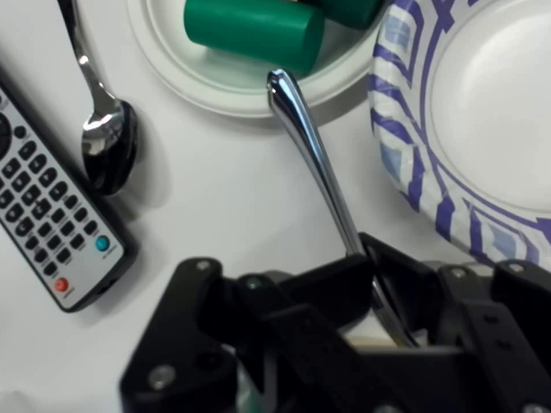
Along the viewing direction, how far away is the spot at pixel x=353, y=130? I need it in cm. Answer in JSON. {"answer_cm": 19.8}
The spot at pixel x=101, y=174 from the spot at pixel x=39, y=176, distance? I need it in cm. Answer in JSON. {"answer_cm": 3.1}
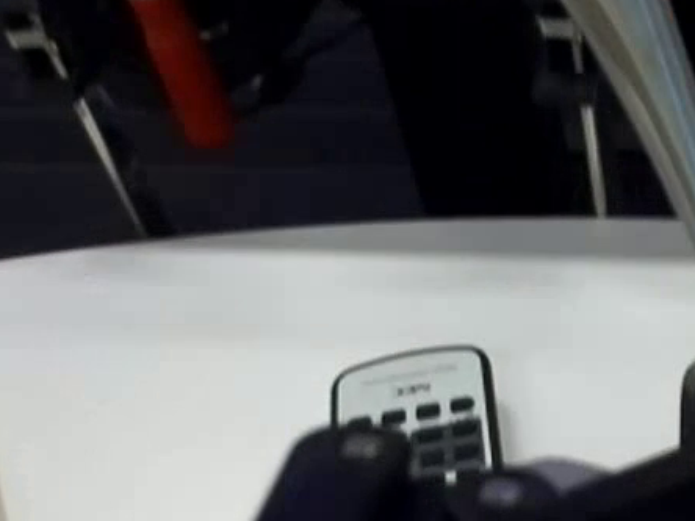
Along the viewing direction, how far away is the spot at pixel x=343, y=258? I need it in cm. Answer in JSON. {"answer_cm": 43.3}
The spot at pixel x=656, y=363 from the spot at pixel x=0, y=218, distance? I need it in cm. Answer in JSON. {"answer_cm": 166.0}
